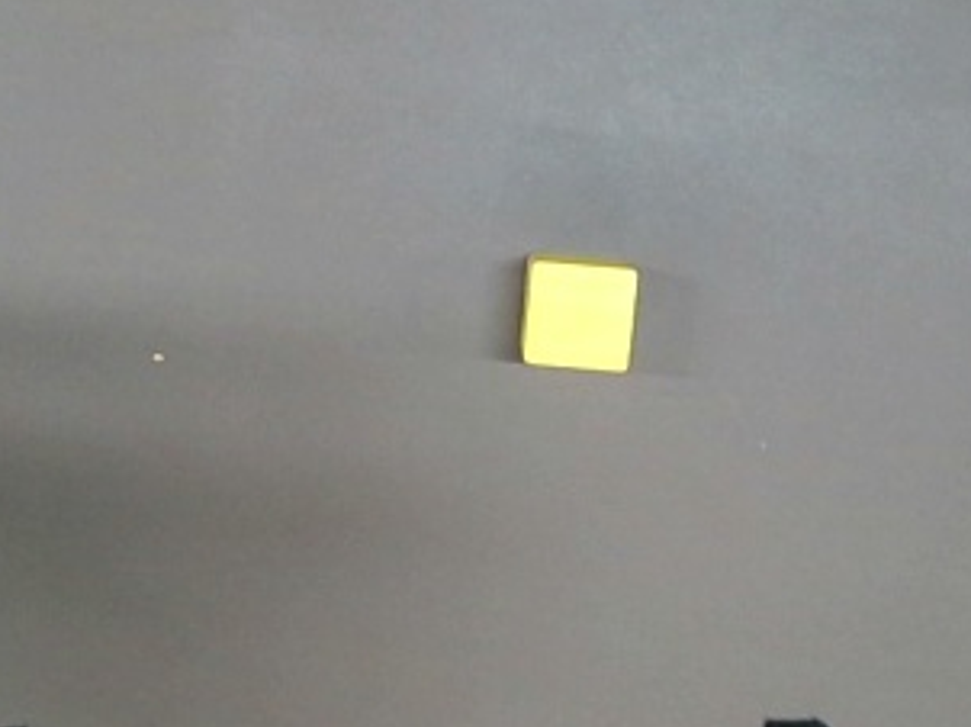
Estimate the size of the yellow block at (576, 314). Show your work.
Physical size ~ 5.1 cm
Edges: (526, 309), (635, 320)
Size in the image = sqrt((635 - 526)**2 + (320 - 309)**2) = 110 px
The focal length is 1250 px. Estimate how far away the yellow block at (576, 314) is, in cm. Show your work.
Depth = focal length * physical size / size in the image = 1250 * 5.1 / 110 = 58.0 cm
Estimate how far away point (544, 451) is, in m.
0.640
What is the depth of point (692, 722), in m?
0.655
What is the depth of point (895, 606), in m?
0.648
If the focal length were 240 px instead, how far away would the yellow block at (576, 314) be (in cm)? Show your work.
Depth = focal length * physical size / size in the image = 240 * 5.1 / 110 = 11.1 cm
